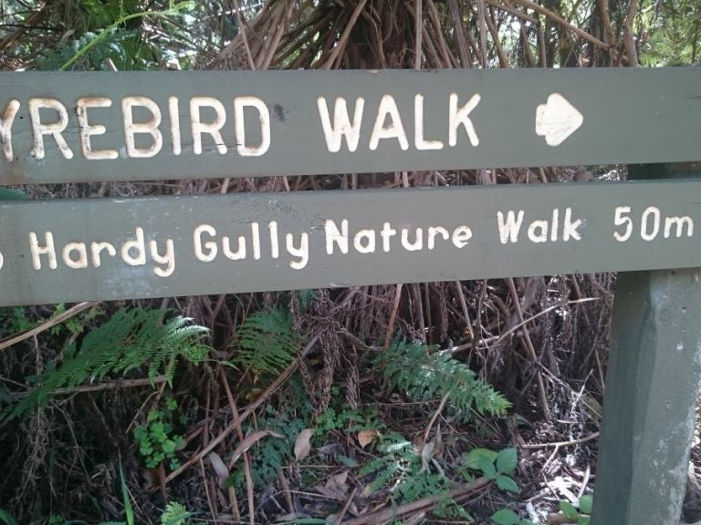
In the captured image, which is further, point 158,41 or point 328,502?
point 158,41

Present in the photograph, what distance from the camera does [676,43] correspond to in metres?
3.37

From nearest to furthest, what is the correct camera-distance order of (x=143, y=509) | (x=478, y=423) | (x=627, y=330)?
(x=627, y=330), (x=143, y=509), (x=478, y=423)

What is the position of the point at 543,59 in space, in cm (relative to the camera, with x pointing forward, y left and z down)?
(277, -88, -93)

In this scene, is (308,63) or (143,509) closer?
(143,509)

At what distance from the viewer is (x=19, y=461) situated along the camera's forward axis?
2.16 m

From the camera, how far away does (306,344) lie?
248 cm

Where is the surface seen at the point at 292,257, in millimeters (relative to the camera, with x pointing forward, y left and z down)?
(1397, 136, -12)

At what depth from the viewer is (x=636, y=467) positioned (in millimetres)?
1687

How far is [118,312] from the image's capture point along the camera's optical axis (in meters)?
2.18

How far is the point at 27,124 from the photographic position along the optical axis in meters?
1.24

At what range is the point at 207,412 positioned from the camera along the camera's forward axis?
7.83 feet

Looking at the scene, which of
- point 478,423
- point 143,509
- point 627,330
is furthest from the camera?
point 478,423

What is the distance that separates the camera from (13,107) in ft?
4.03

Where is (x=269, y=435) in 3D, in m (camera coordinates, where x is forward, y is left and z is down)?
(2.35, 0.32, 0.68)

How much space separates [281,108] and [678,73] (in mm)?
963

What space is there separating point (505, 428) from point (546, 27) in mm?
1898

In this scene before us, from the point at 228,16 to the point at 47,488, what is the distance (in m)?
2.06

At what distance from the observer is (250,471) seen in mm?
2247

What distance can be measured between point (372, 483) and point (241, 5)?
7.01 ft

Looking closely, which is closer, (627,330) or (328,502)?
(627,330)

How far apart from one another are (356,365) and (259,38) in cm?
139

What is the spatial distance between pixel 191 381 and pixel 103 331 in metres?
0.46
